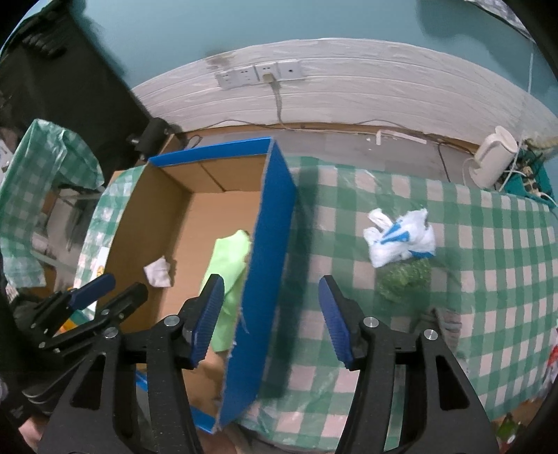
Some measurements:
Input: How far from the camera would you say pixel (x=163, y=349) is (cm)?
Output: 6.1 centimetres
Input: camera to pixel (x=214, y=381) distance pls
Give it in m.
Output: 0.237 metres
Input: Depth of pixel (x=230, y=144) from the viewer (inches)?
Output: 9.5 inches
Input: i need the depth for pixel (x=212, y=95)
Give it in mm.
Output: 786 millimetres
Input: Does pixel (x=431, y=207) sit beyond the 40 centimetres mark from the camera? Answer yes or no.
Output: no
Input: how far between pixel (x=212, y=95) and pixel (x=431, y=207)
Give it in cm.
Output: 90.1 centimetres
